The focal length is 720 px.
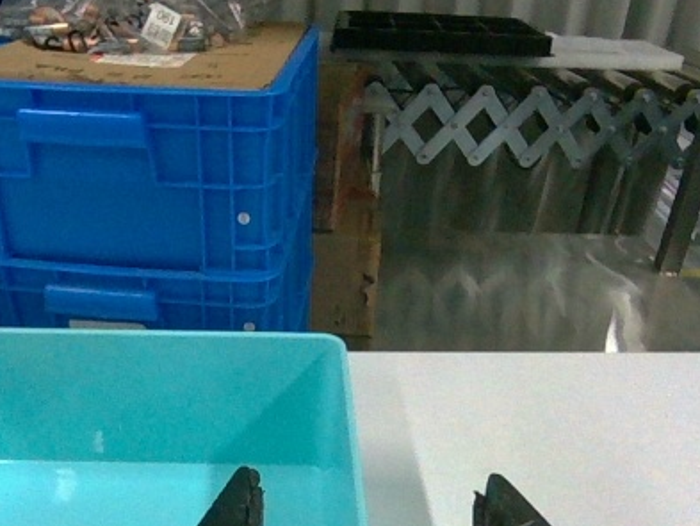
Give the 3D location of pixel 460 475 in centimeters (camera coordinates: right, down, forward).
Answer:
(7.5, 14.6, 48.7)

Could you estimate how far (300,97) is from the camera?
0.729 metres

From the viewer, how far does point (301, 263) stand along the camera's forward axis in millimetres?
871

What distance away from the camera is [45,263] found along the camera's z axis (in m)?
0.639

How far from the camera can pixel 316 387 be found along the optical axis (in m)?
0.449

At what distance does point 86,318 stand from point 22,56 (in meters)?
0.272

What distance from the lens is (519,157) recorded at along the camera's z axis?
1.582 metres

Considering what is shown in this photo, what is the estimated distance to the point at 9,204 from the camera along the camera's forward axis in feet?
2.036

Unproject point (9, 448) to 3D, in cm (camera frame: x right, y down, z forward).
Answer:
(-22.9, 12.4, 45.5)

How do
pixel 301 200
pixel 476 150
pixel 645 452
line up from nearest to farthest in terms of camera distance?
pixel 645 452 → pixel 301 200 → pixel 476 150

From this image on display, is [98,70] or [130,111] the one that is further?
[98,70]

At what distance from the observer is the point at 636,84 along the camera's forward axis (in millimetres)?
1600

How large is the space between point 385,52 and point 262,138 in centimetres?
108.5

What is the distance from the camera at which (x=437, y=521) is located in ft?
1.453

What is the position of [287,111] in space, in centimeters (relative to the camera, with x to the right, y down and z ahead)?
(-5.5, -12.7, 62.2)

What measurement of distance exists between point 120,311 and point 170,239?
0.081 metres

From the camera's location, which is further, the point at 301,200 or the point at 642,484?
the point at 301,200

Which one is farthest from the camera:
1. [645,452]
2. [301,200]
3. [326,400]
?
[301,200]

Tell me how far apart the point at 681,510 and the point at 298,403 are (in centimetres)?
26.6

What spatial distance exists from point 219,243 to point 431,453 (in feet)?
0.860

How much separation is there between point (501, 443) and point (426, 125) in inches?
43.68

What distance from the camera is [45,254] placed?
63.9cm

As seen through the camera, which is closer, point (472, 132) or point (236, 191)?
point (236, 191)
